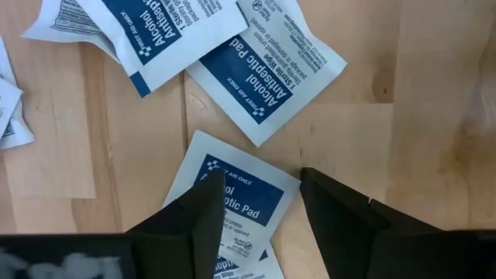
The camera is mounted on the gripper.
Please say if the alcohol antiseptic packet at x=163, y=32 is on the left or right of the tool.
Left.
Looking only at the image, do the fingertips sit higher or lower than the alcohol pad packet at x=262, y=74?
Lower.
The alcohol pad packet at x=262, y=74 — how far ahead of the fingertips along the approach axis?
Approx. 0.6 cm.
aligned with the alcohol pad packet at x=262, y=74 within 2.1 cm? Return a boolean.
False
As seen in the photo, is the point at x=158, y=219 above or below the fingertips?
Below.
